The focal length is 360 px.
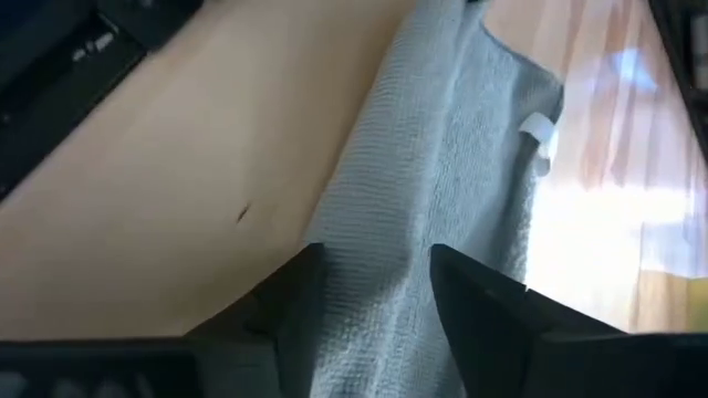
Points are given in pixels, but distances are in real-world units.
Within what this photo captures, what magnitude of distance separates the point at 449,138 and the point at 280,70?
0.08 meters

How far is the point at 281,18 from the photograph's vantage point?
0.387 ft

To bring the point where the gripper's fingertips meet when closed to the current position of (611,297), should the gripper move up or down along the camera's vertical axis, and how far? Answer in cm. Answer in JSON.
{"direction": "down", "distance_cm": 6.0}

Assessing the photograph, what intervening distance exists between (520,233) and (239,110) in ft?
0.48

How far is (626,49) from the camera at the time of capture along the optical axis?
1.222ft

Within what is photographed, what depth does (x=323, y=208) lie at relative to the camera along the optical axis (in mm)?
119

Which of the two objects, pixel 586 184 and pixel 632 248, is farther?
pixel 632 248

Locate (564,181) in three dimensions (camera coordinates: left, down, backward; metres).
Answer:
(-0.146, -0.011, -0.246)

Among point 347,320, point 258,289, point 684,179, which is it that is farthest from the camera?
point 684,179

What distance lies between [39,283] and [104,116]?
4.0 cm

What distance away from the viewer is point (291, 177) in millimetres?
115

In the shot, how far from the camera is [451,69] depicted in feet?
0.52

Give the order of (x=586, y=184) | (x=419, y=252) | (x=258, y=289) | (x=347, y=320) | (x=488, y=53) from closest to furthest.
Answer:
(x=258, y=289)
(x=347, y=320)
(x=419, y=252)
(x=488, y=53)
(x=586, y=184)

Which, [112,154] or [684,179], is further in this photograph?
[684,179]

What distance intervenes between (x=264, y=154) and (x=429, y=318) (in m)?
0.09

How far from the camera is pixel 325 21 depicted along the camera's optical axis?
129 millimetres

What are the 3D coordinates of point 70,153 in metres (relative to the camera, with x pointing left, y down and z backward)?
(0.064, -0.010, -0.081)

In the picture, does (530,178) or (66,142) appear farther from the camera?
(530,178)

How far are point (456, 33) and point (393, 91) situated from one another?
0.05 meters

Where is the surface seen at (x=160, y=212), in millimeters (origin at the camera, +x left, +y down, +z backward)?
(49, 4, -91)

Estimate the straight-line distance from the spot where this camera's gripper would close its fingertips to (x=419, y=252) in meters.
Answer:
0.04

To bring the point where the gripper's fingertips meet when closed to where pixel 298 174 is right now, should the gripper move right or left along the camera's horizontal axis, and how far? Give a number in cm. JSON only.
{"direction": "left", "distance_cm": 2.8}

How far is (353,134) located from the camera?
130 mm

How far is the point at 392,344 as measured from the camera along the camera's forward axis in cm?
12.7

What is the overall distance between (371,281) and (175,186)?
0.07 metres

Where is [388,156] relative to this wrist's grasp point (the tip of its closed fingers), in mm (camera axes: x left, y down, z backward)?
(-3, -34, -21)

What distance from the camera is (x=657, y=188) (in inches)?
15.68
